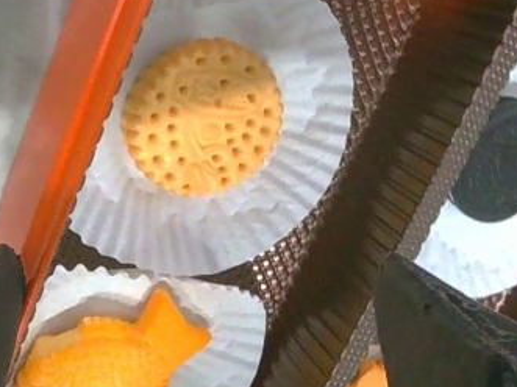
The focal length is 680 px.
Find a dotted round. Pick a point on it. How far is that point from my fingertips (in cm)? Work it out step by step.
Where the fingertips would meet: at (196, 261), depth: about 14.9 cm
Dotted round: at (202, 116), depth: about 19.4 cm
Ahead = object depth - fingertip depth = 19.4 - 14.9 = 4.5 cm
Right of the fingertips: about 0.0 cm
Down from the fingertips: about -3.6 cm
Straight-line distance = sqrt(ahead^2 + right^2 + down^2) = sqrt(4.5^2 + 0.0^2 + (-3.6)^2) = 5.8 cm
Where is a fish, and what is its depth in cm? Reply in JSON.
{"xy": [96, 369], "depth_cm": 20.9}
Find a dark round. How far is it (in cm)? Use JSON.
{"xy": [506, 159], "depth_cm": 23.3}
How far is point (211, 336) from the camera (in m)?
0.23
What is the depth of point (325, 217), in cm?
22.7
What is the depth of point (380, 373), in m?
0.25
